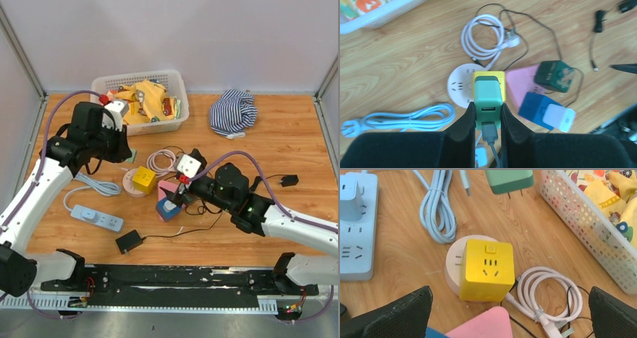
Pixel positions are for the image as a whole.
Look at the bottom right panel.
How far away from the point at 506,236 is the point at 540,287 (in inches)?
4.27

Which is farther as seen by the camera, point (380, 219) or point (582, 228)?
point (582, 228)

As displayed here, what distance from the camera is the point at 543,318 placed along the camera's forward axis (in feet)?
1.187

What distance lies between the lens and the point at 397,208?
1.430ft

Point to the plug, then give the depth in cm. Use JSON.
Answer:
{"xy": [506, 171], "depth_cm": 22.0}

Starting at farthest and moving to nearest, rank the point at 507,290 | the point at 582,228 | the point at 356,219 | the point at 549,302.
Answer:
the point at 582,228 → the point at 549,302 → the point at 356,219 → the point at 507,290

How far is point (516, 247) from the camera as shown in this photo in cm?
44.7

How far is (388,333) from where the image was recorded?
10.6cm

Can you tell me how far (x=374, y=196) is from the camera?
15.88 inches

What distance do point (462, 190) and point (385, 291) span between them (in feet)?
0.750

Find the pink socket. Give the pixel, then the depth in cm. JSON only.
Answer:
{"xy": [487, 336], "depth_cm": 31.2}

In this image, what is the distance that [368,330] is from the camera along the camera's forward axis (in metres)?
0.093

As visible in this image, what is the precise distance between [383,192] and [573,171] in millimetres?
361

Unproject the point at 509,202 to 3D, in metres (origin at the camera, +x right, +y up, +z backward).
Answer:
(0.041, 0.099, -0.502)

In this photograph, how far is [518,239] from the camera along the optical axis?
458 mm

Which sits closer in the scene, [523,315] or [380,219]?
[523,315]

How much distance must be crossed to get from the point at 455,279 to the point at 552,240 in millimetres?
209

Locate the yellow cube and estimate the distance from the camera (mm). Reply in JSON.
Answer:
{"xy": [487, 270], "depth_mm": 308}

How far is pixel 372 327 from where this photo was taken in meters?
0.095

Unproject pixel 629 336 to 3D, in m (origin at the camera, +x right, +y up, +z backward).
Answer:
(0.051, -0.030, -0.086)
